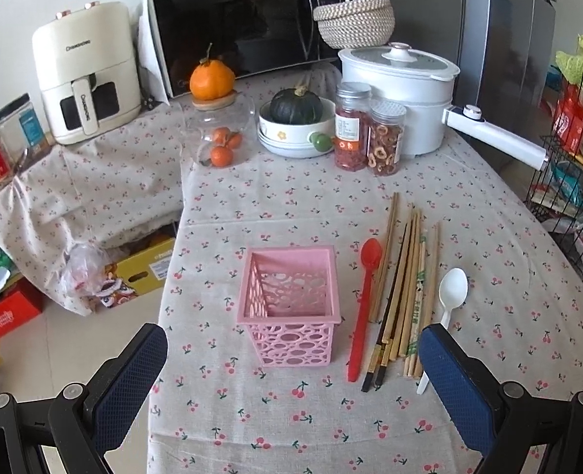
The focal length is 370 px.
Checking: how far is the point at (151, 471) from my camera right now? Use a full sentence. The point at (151, 471) is at a depth of 19.8 centimetres.
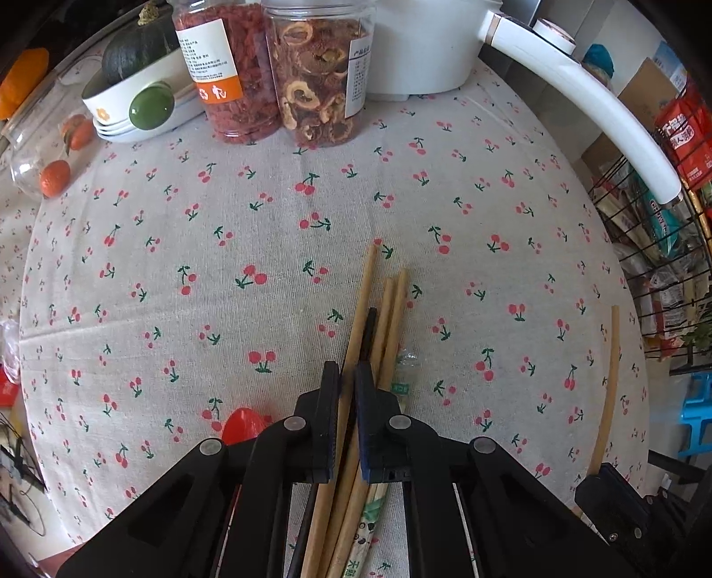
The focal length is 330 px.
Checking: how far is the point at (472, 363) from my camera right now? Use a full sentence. The point at (472, 363) is at a depth of 13.6 centimetres.
